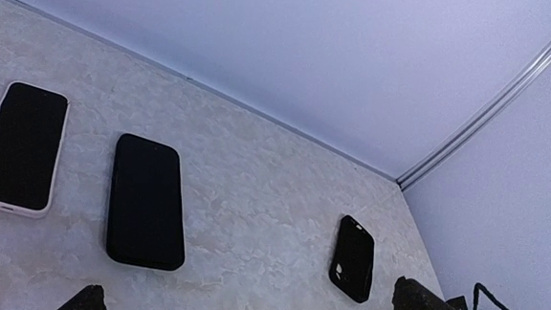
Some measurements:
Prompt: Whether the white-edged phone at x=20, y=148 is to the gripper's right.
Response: no

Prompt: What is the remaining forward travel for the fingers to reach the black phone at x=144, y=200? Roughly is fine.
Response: around 20 cm

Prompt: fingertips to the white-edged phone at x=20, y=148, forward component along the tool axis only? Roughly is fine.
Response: around 17 cm

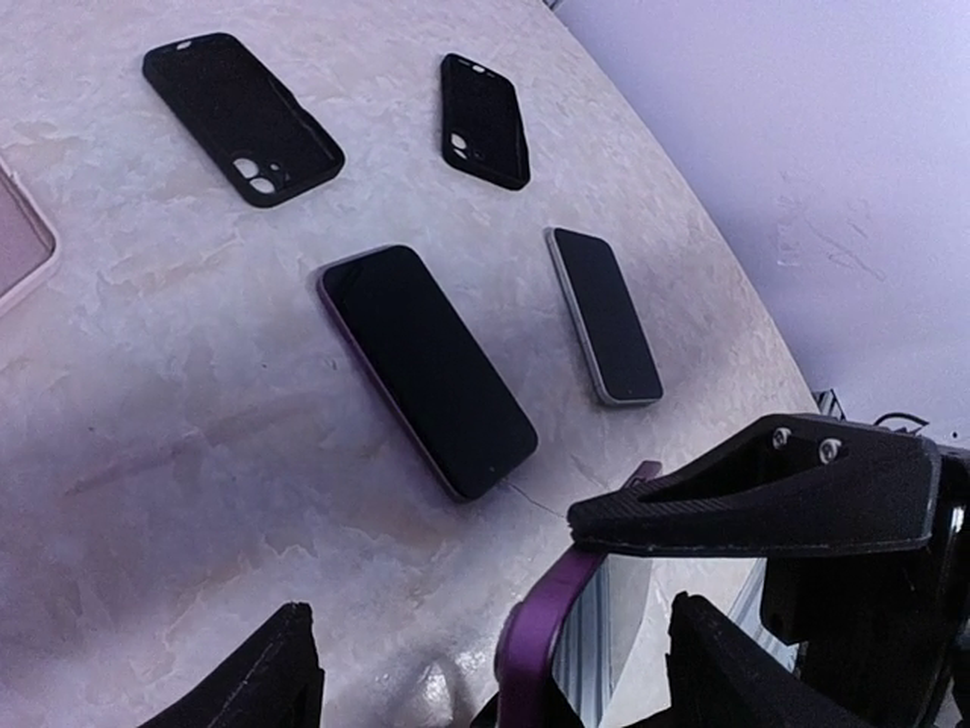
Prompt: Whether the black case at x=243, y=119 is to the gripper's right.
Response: no

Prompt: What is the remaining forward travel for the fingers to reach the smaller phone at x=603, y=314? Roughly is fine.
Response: around 31 cm

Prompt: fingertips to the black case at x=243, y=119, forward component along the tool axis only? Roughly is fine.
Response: around 26 cm

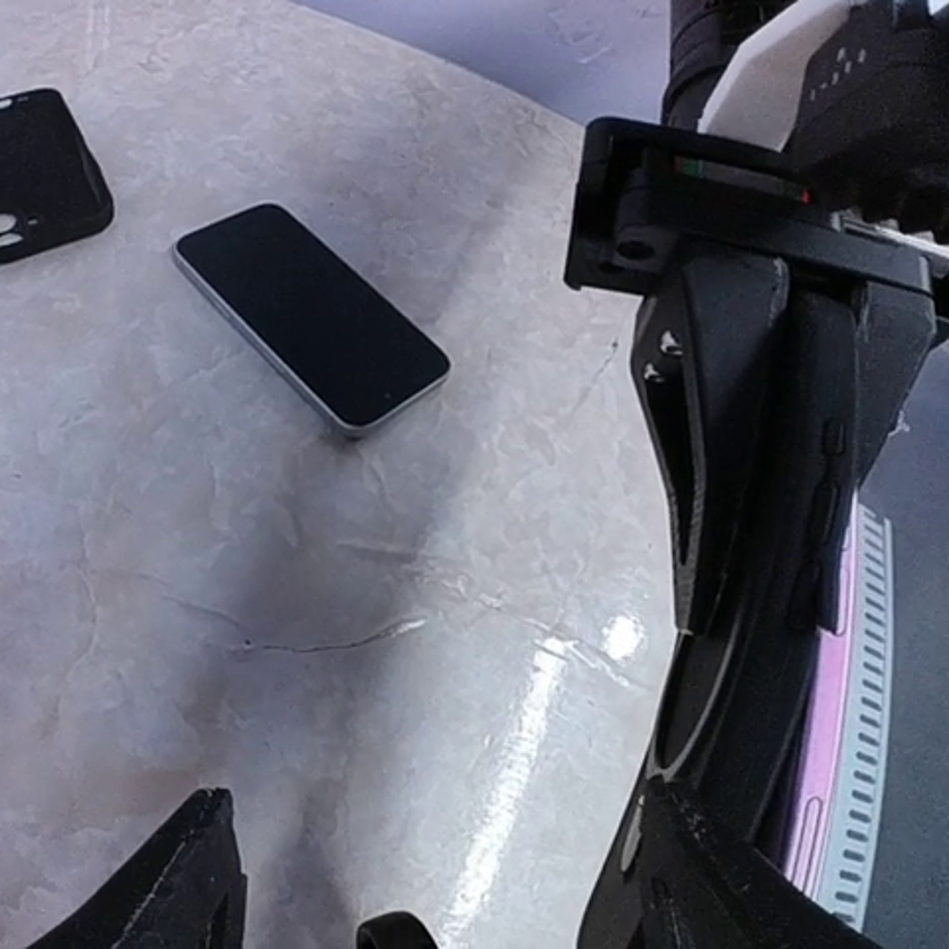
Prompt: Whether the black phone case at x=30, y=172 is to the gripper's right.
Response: no

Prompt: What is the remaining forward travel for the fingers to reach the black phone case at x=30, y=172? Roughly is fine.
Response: around 30 cm

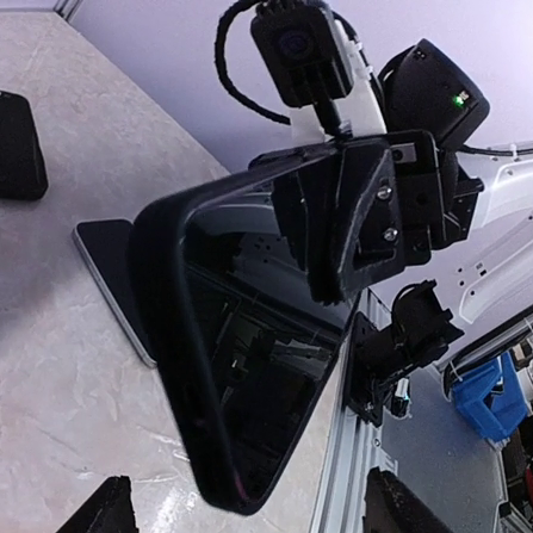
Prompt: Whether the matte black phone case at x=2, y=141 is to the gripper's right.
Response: no

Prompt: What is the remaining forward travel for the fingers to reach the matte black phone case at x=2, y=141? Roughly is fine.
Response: around 30 cm

